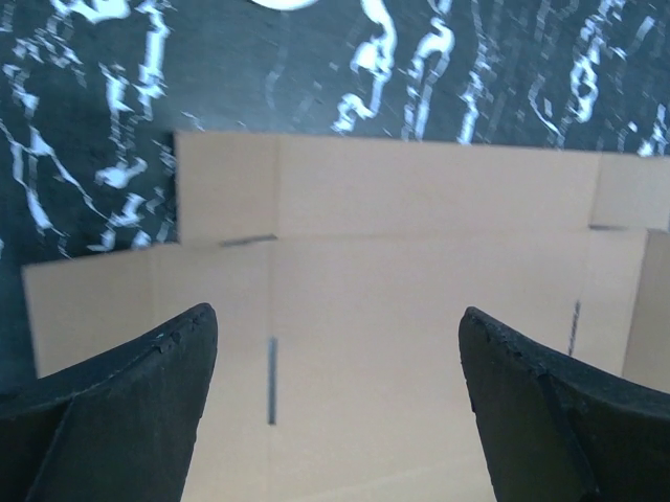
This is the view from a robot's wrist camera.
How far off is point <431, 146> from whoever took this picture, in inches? Point <431, 146> has a depth from the camera of 11.3 in.
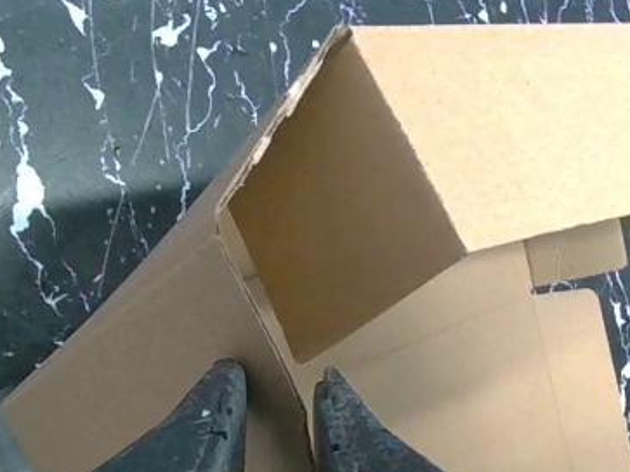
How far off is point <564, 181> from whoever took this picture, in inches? Point <564, 181> has a depth from the camera of 7.2 in.
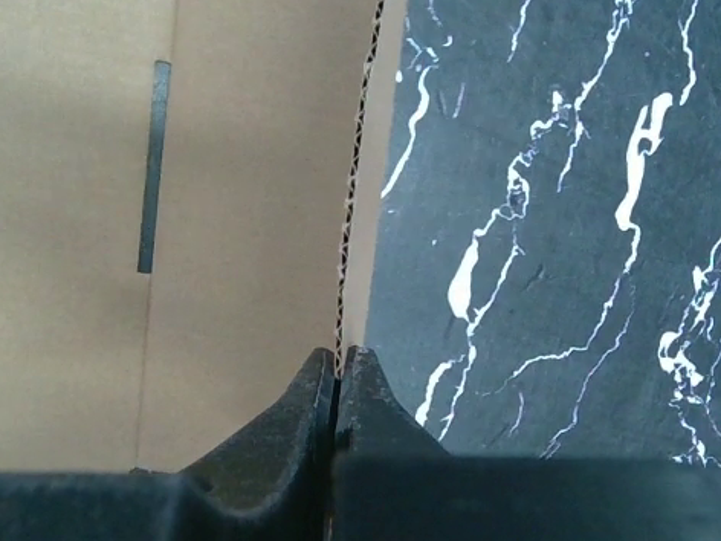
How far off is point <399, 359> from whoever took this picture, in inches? Point <399, 359> has a depth from the camera of 8.8 in.
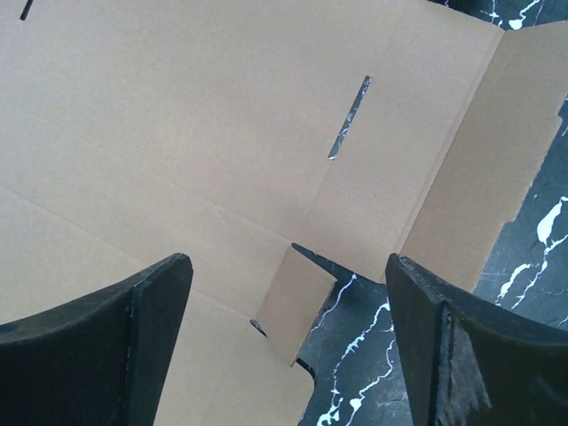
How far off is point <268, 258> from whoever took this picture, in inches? Point <268, 258> has a depth from the camera of 10.1 in.
